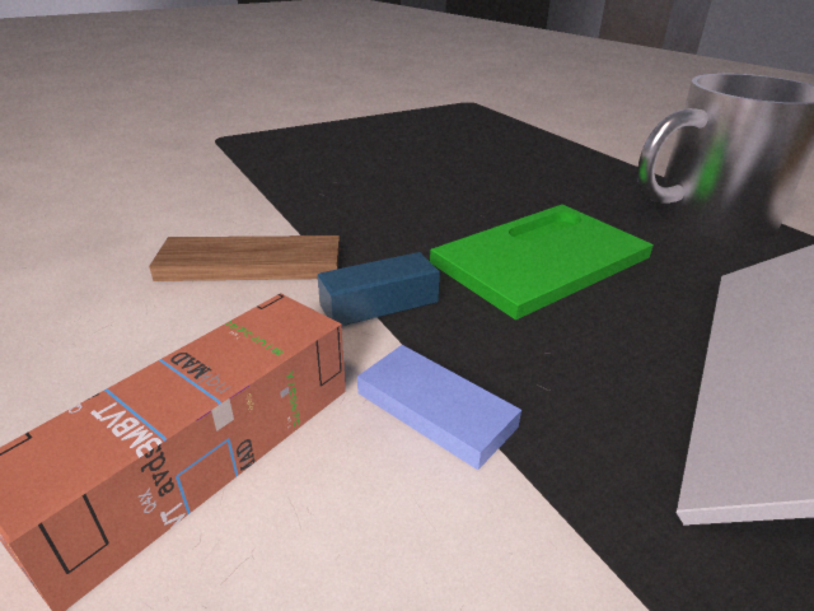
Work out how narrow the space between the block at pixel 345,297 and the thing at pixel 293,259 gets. 23mm
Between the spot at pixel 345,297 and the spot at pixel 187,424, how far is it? 107mm
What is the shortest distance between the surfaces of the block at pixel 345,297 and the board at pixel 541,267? 19mm
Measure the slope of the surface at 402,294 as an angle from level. 90 degrees
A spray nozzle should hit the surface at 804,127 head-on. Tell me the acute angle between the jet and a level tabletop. 0 degrees
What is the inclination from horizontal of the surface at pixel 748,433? 41 degrees
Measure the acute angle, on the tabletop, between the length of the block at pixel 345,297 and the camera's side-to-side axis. 25 degrees
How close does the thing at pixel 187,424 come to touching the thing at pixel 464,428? 6mm
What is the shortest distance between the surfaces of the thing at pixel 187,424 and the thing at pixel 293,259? 67mm
